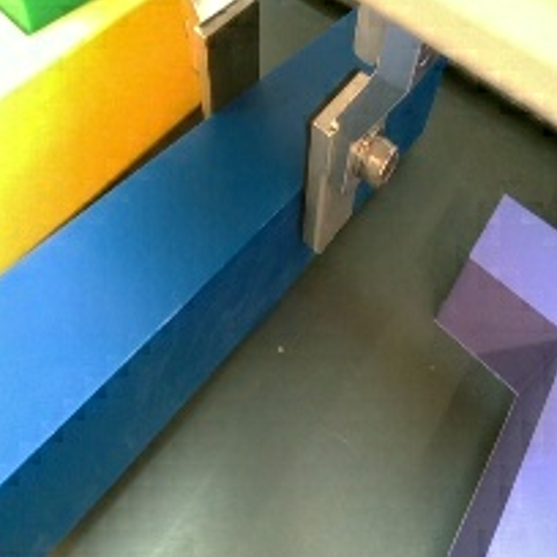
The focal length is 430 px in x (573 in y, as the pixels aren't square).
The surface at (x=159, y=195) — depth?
Approximately 116 millimetres.
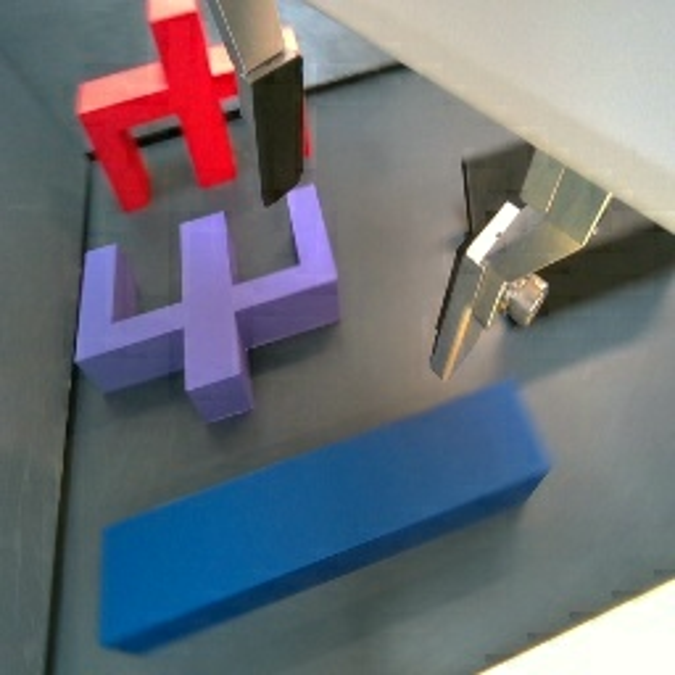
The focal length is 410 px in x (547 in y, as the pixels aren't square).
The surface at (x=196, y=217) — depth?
Approximately 323 millimetres.
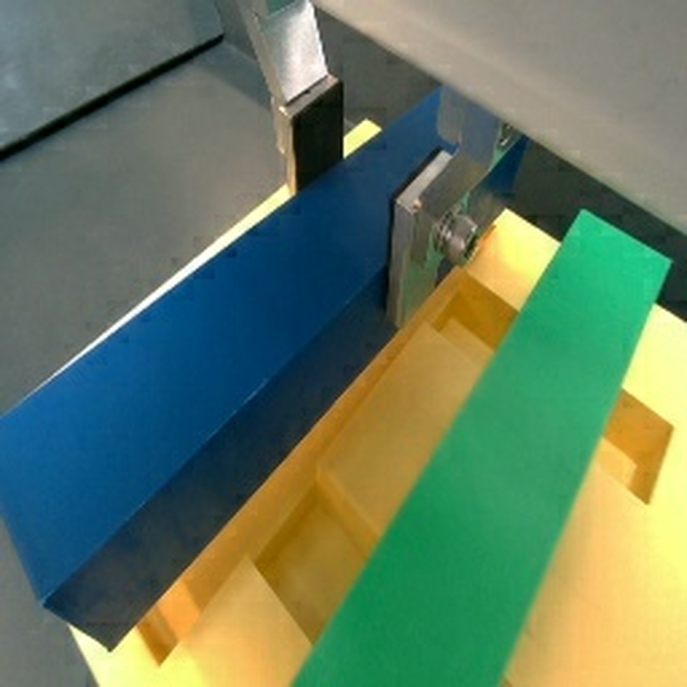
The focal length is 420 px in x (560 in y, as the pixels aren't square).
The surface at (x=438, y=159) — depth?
Approximately 113 millimetres.
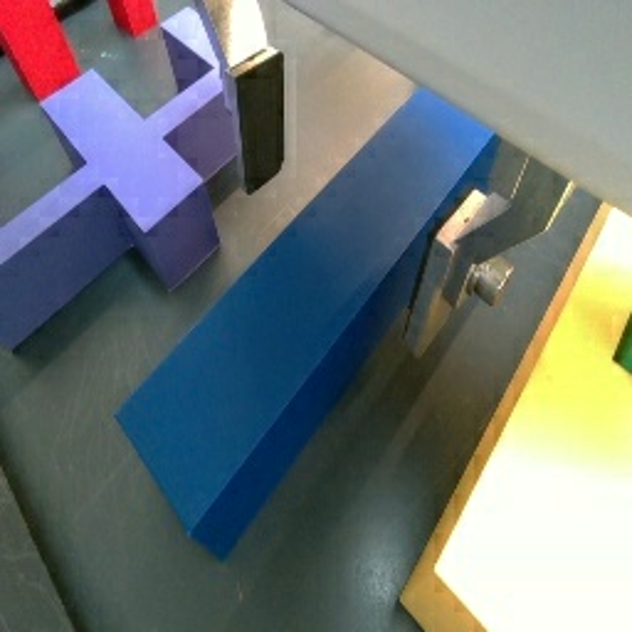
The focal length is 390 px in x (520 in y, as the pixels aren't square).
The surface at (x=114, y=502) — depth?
Approximately 138 millimetres.
